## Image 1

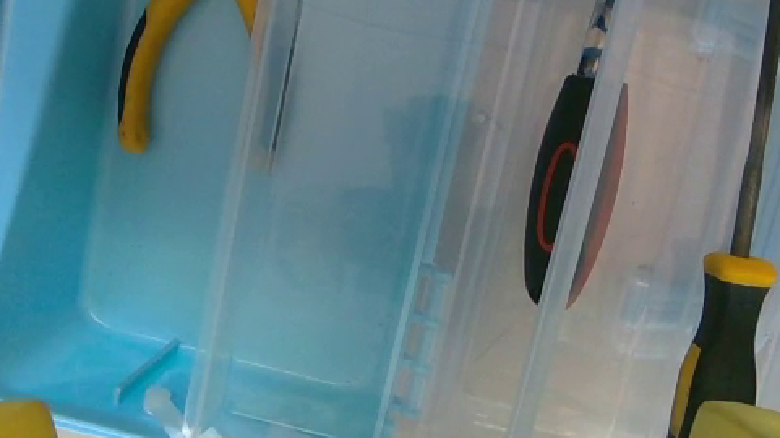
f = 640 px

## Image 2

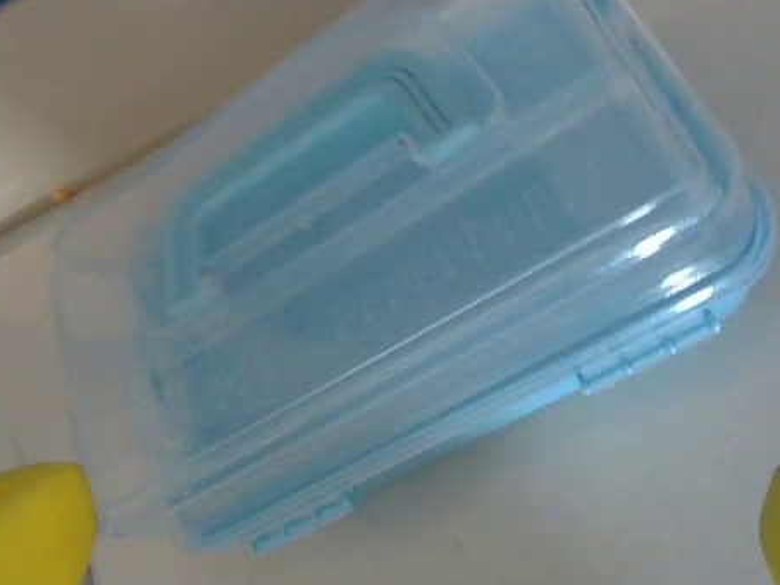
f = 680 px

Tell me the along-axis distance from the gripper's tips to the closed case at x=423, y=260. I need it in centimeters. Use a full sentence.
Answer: Along the tool axis, the closed case at x=423, y=260 sits beyond the tool tip by 14.6 cm.
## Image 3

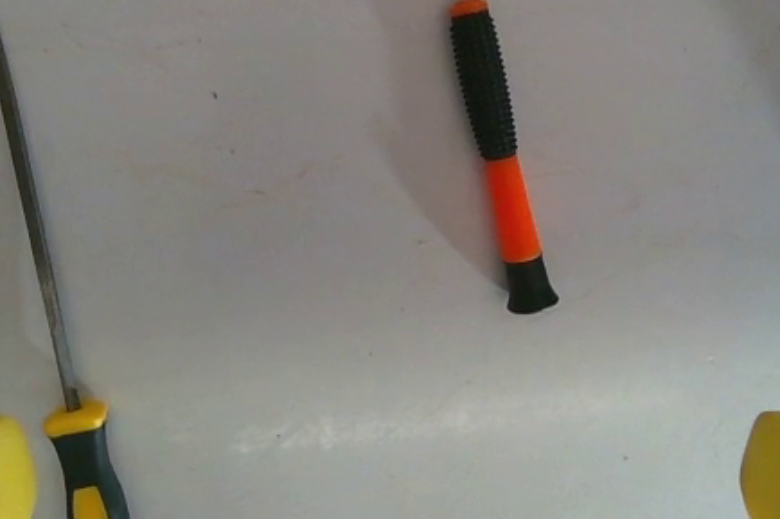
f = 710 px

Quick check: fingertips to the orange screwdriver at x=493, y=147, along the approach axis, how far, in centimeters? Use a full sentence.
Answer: Along the gripper's pointing direction, the orange screwdriver at x=493, y=147 lies ahead of the fingertips by 12.2 cm.
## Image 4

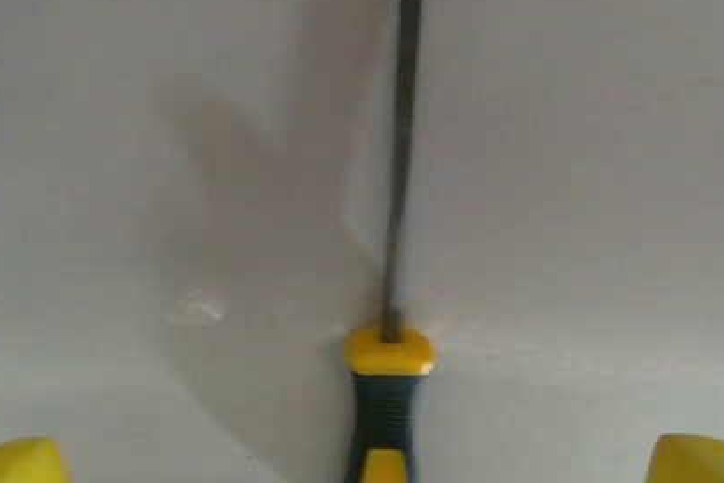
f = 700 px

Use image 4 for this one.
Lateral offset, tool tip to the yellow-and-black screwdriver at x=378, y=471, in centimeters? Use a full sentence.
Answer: Compared with the fingertips, the yellow-and-black screwdriver at x=378, y=471 sits off to the side by 0.5 cm to the right.
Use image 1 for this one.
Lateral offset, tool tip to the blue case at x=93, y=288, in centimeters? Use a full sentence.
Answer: The left/right gap between the gripper fingers and the blue case at x=93, y=288 measures 12.5 cm to the left.
